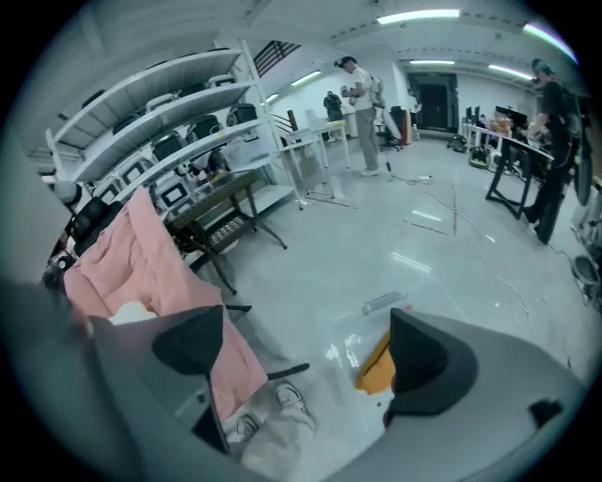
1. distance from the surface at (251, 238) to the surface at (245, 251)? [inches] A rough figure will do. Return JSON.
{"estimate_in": 8}
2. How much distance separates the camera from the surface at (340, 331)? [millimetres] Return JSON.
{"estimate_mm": 641}
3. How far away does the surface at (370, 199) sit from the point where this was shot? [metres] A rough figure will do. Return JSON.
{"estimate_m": 1.47}
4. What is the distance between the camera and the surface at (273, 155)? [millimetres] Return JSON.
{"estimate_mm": 1561}
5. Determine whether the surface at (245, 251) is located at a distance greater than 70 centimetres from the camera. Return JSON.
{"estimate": true}
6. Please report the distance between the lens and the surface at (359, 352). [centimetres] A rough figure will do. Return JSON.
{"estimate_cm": 54}
